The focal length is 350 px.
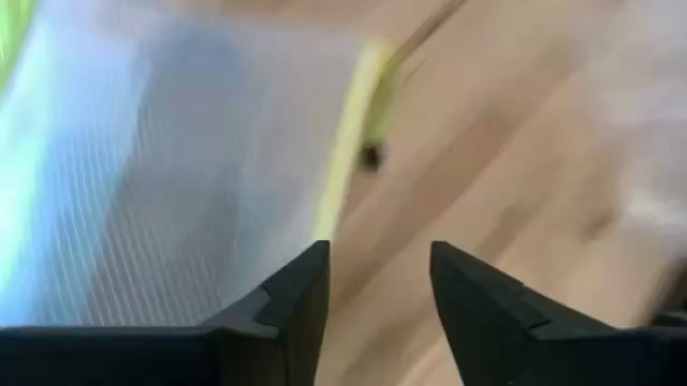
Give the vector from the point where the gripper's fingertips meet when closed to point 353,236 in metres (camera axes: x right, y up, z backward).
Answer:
(-0.005, -0.007, -0.115)

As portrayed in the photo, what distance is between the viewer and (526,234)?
23.9cm

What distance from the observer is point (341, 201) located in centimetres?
22.8

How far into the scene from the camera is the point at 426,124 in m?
0.24

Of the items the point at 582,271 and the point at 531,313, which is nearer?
the point at 531,313

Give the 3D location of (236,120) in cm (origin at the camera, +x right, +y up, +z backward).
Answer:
(-7.2, 5.0, -22.9)

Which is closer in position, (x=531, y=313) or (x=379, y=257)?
(x=531, y=313)

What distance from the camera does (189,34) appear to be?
0.24 meters

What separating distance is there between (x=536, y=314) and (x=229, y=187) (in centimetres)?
19.5

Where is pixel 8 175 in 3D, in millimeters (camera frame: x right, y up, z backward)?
(-203, 13, -206)

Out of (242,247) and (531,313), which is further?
(242,247)

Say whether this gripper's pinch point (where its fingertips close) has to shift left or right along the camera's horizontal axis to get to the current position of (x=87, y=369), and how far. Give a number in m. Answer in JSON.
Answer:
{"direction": "left", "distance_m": 0.037}

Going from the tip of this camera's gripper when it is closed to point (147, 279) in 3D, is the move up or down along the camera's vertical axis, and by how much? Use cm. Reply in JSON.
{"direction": "down", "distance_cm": 3.0}

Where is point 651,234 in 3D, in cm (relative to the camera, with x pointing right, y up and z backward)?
(21.8, -2.7, -24.6)

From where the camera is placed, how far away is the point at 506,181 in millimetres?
244

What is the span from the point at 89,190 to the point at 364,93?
0.609 feet

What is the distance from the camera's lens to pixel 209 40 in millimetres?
237

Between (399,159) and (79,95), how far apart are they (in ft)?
0.69

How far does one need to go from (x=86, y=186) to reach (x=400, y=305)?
0.21 m

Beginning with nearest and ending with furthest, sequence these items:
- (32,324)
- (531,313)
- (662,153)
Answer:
(531,313) → (32,324) → (662,153)

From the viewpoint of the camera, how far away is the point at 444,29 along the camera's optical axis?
0.853 ft

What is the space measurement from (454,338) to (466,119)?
0.20 metres

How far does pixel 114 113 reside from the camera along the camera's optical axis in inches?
8.69

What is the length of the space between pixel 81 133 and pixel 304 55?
15.2cm

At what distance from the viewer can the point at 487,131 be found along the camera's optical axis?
0.25 meters

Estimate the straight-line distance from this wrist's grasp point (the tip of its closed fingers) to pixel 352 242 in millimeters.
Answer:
115

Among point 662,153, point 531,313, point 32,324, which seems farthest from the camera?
point 662,153
